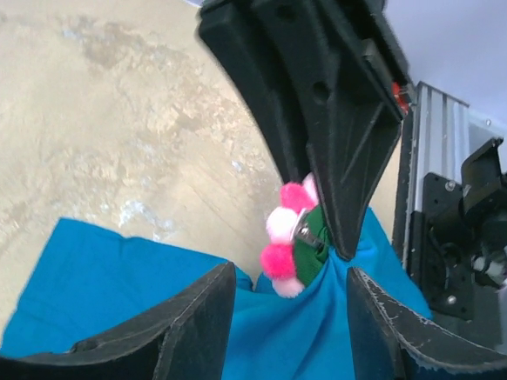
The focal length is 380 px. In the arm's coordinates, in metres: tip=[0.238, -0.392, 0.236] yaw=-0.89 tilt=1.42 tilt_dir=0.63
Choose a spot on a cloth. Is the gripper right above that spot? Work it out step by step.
Cloth: at (104, 276)
Going straight down, the gripper lands at: (220, 370)
Offset right in the image ≈ -0.110 m
Offset up in the image ≈ 0.070 m
Image right, in the arm's axes = (cos(yaw), sin(yaw)) = (cos(-0.89), sin(-0.89)) = (0.629, -0.777)
Image up, in the arm's axes = (-sin(yaw), cos(yaw)) = (0.777, 0.629)
Move = offset right * image right + offset up * image up = -0.110 * (0.629, -0.777) + 0.070 * (0.777, 0.629) = (-0.015, 0.130) m
Goal = tip + move = (0.238, -0.392) + (-0.015, 0.130) = (0.223, -0.262) m
Distance to move = sqrt((-0.015)^2 + 0.130^2) = 0.131 m
Lined up (within 0.02 m)? 0.131 >= 0.02, so no
